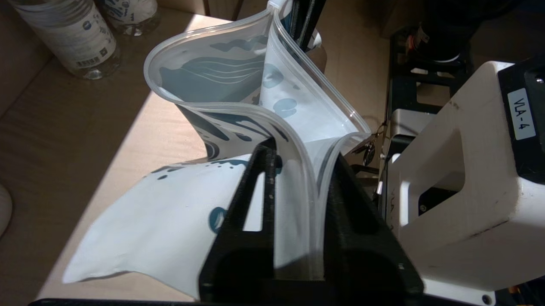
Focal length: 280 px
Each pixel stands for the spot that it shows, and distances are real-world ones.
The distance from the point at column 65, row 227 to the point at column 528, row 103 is 40.0 centimeters.
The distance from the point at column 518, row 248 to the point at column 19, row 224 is 43.9 centimeters.
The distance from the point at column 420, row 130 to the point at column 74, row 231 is 48.4 centimeters.
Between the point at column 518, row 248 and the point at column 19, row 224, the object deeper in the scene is the point at column 19, row 224.
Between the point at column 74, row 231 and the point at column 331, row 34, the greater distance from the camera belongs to the point at column 331, row 34.
